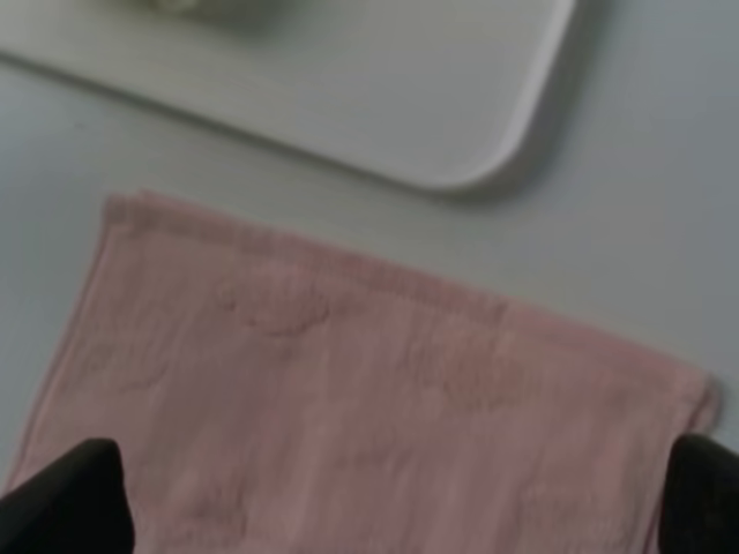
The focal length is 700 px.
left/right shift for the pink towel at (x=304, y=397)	2.5 centimetres to the left
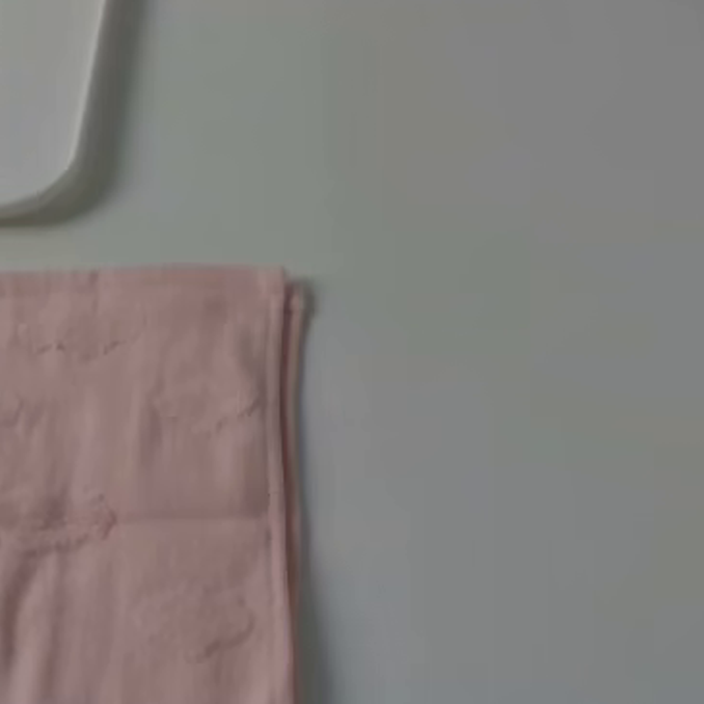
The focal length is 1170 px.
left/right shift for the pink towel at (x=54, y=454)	7.5 centimetres to the left
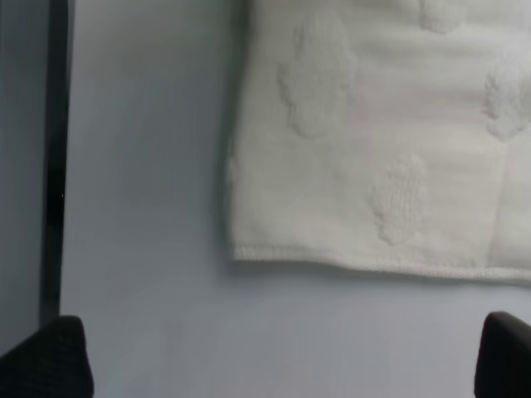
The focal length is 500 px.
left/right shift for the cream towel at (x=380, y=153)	4.9 centimetres to the right
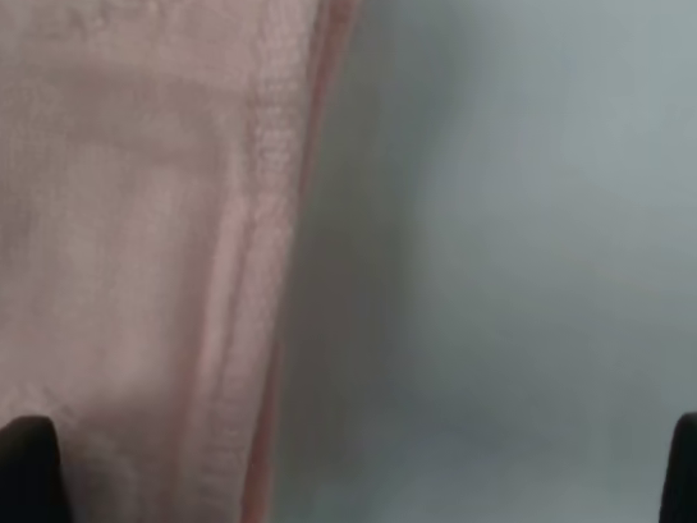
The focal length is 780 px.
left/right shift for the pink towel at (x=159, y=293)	3.1 centimetres to the left
